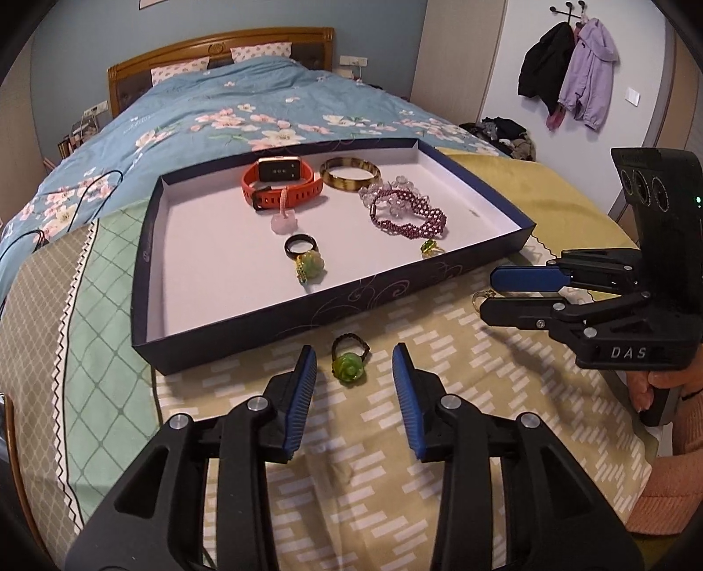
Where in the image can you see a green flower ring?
[349, 364]

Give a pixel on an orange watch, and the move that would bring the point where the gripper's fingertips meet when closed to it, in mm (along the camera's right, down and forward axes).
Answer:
(281, 176), offset (-71, -137, 111)

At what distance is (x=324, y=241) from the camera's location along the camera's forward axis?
7.65 inches

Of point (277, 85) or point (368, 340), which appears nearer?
point (368, 340)

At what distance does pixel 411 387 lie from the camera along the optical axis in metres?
0.089

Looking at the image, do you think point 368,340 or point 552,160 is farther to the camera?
point 552,160

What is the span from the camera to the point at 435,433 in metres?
0.068

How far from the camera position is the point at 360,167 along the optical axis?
0.919 ft

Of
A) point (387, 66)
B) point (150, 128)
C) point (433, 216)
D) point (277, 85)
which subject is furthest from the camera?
point (387, 66)

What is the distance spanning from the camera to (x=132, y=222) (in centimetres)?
19.0

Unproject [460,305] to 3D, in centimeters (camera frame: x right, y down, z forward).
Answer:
(7.1, 1.5, 17.1)

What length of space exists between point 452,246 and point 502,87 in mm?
1992

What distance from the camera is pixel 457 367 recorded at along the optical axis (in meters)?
0.140

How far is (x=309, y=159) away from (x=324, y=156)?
0.057 ft

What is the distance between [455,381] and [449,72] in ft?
8.117

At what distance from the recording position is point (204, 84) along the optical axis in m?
1.098

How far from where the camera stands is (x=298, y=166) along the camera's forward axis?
9.30 inches

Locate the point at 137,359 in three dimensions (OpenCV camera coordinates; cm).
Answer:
(-12.5, 4.4, 11.3)

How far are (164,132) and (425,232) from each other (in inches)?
27.39

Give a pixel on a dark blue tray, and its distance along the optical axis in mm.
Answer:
(246, 327), 117 mm

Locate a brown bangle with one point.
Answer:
(350,174)

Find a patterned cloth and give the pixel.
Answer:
(351, 474)

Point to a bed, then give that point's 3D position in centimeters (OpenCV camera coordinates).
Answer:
(263, 101), at (-33.1, -65.7, 78.0)
